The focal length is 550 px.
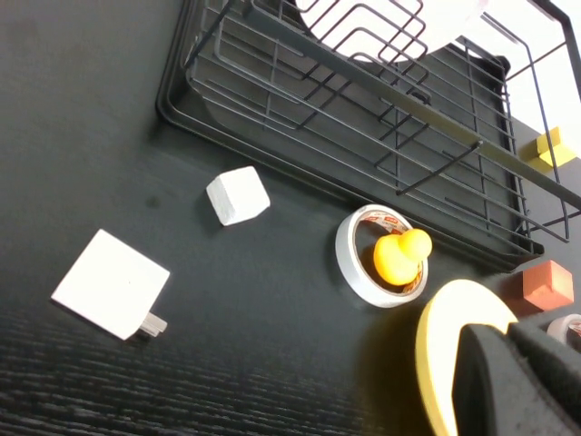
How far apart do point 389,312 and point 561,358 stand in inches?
15.98

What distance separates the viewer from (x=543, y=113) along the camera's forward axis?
67.9 centimetres

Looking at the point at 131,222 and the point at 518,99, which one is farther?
the point at 518,99

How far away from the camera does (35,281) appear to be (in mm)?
344

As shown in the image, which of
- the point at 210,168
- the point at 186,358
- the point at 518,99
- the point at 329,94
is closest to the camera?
the point at 186,358

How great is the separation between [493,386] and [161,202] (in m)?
0.36

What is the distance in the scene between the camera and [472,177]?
639 millimetres

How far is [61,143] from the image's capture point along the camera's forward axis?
39.4cm

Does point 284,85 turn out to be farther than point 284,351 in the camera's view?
Yes

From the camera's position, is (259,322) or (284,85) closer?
(259,322)

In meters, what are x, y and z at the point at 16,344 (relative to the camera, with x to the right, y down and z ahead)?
(-0.158, 0.069, 0.322)

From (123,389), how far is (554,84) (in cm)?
68.6

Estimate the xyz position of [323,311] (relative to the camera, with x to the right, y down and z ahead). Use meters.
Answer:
(0.030, 0.071, 0.452)

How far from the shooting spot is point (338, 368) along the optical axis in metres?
0.43

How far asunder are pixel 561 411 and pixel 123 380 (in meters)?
0.31

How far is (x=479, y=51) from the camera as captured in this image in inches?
29.42

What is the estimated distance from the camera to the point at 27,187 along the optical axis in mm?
367

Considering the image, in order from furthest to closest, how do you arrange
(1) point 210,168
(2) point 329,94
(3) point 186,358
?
(2) point 329,94 > (1) point 210,168 > (3) point 186,358

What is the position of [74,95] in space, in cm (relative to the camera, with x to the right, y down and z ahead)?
(-16.1, -9.8, 41.8)

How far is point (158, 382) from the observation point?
14.01 inches

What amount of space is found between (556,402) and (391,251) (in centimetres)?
41.3

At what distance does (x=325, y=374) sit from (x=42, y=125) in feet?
0.91

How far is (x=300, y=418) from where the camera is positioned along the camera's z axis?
0.40 metres
